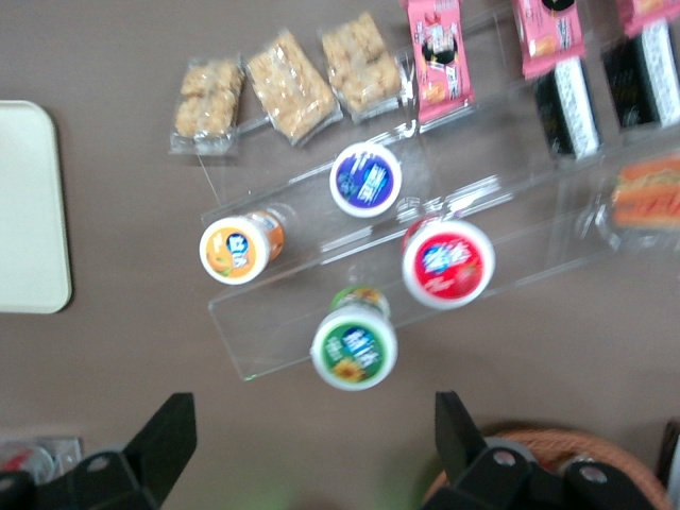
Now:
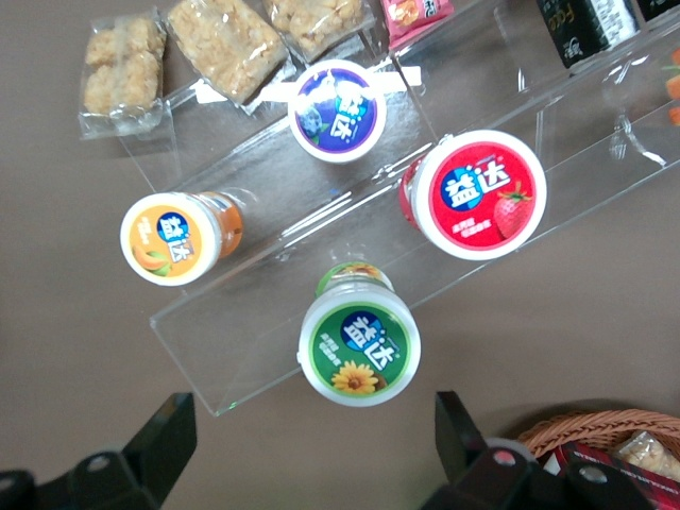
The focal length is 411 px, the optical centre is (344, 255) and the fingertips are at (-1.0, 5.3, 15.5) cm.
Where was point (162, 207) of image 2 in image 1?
[231, 229]
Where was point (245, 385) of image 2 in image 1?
[270, 361]
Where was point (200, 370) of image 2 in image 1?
[238, 345]
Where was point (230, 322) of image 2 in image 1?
[264, 312]
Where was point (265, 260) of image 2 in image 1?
[298, 273]
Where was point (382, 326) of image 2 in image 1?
[372, 338]
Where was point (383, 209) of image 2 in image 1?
[390, 251]
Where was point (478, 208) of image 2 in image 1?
[444, 274]
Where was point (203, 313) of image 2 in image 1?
[246, 304]
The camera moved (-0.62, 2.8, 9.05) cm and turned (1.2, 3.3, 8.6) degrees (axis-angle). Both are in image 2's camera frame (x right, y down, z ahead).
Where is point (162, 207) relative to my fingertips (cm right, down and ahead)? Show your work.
In image 1: (231, 229)
Lens distortion: small
Without the rotation = (231, 229) rotated by (-1.2, -3.3, -8.6) degrees = (203, 256)
Disparity in y = 256 - 207 = 49 px
Pixels from centre = 256 - 255 = 1 px
Depth = (focal length * move down - pixels from centre * move ahead) / disparity = (411 * 2.8 - 1 * 9.05) / 49 = (1150.8 - 9.05) / 49 = 1141.75 / 49 = 23.3 cm
Right of the camera = (x - centre x) * depth / focal length = (162 - 344) * 23.3 / 411 = -10.3 cm
Down from the camera = (y - centre y) * depth / focal length = (207 - 255) * 23.3 / 411 = -2.7 cm
From the fingertips = (right, down, depth) - fingertips = (-10.3, -2.7, 23.3) - (-1.0, 5.3, 15.5) = (-9.3, -8.0, 7.8) cm
Between the fingers? no
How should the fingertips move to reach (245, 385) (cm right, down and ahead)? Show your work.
In image 1: (270, 361)
Lens distortion: small
Without the rotation = (270, 361) rotated by (-1.2, -3.3, -8.6) degrees = (263, 383)
Disparity in x = 263 - 245 = 18 px
Pixels from centre = 263 - 344 = -81 px
Depth = (focal length * move right - pixels from centre * move ahead) / disparity = (411 * (-0.62) - (-81) * 9.05) / 18 = (-254.82 - (-733.05)) / 18 = 478.23 / 18 = 26.6 cm
Right of the camera = (x - centre x) * depth / focal length = (245 - 344) * 26.6 / 411 = -6.4 cm
Down from the camera = (y - centre y) * depth / focal length = (385 - 255) * 26.6 / 411 = 8.4 cm
From the fingertips = (right, down, depth) - fingertips = (-6.4, 8.4, 26.6) - (-1.0, 5.3, 15.5) = (-5.4, 3.1, 11.1) cm
Between the fingers? no
